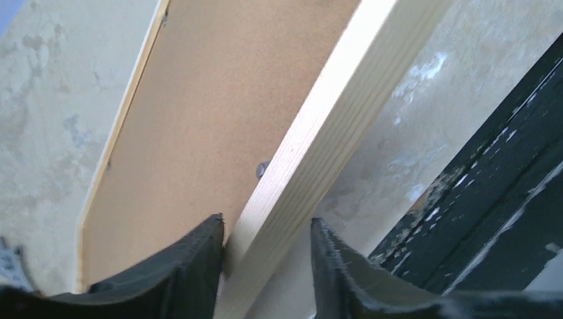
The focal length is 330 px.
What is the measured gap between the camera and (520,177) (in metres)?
0.333

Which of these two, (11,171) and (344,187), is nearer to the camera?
(344,187)

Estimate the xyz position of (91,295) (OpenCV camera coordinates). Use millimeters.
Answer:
(-36, 26, 63)

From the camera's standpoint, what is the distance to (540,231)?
0.319 m

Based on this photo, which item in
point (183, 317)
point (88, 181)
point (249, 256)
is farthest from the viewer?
point (88, 181)

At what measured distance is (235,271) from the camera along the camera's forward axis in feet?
0.434

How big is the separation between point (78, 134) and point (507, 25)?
583 millimetres

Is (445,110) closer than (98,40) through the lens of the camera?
Yes

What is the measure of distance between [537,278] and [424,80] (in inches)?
9.08

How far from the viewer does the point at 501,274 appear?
32.2cm

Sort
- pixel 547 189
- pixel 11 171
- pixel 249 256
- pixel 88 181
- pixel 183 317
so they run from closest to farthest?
pixel 183 317 → pixel 249 256 → pixel 547 189 → pixel 88 181 → pixel 11 171

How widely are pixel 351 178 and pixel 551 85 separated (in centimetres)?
22.5

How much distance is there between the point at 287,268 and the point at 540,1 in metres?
0.401

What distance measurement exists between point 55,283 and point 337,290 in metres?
0.545

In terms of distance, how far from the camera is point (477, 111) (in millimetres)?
352

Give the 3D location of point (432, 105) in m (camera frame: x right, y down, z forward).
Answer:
(0.168, -0.060, 0.366)

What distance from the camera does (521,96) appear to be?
344mm

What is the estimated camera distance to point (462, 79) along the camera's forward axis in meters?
0.361

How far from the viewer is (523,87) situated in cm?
34.5

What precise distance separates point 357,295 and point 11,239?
2.081 feet

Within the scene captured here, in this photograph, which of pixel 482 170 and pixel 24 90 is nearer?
pixel 482 170

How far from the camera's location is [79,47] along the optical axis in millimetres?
531

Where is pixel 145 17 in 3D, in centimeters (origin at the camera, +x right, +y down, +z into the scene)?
(-20.3, -21.2, 50.0)
